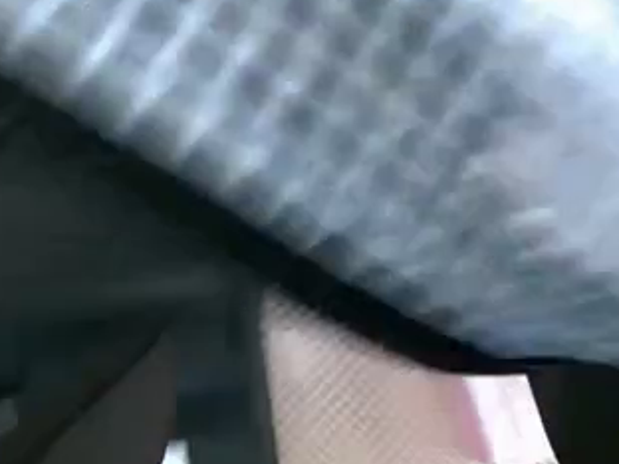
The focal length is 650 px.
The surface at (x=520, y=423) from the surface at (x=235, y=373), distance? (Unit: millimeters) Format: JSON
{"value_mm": 85}
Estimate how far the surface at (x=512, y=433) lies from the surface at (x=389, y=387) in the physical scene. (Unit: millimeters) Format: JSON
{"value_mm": 39}
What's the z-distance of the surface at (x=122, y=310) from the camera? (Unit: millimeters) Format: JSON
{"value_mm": 165}
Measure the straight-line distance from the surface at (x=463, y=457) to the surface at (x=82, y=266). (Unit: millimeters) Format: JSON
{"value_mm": 118}
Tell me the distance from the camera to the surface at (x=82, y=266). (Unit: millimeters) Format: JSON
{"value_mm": 165}
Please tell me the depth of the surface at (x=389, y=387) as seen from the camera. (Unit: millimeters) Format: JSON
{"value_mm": 183}
